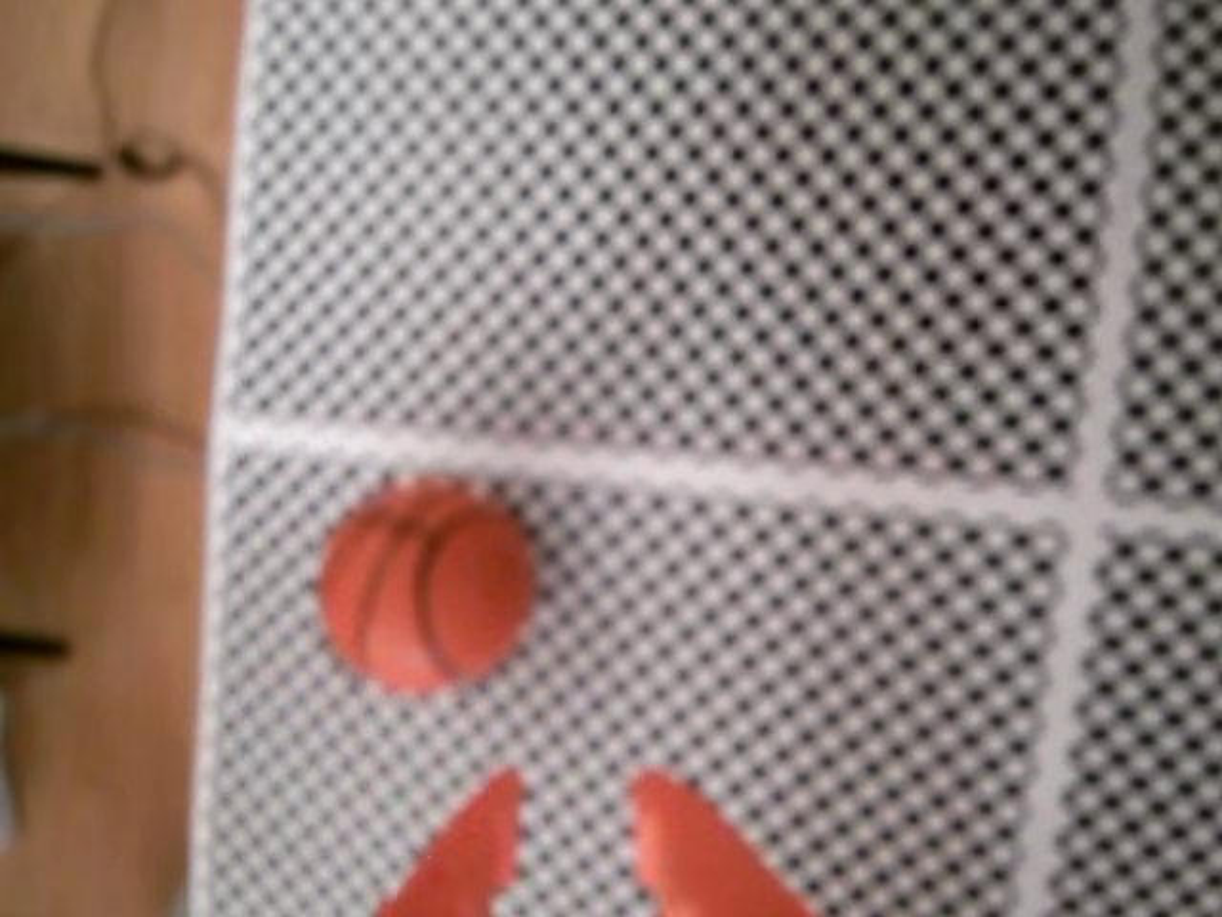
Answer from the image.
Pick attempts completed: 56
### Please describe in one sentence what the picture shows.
The picture shows a small orange-red ball with dark curved lines on a black-and-white patterned surface, with two red gripper fingers at the bottom and a wooden floor to the left.

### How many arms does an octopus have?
An octopus has eight arms.

### Can the hand, opened 100 mm, get around the basketball @ (426, 583)? (Y/N)
Y.

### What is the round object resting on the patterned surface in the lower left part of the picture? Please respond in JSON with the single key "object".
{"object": "basketball"}

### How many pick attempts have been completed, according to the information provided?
A total of 56 pick attempts have been completed.

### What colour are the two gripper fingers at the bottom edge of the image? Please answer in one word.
Red

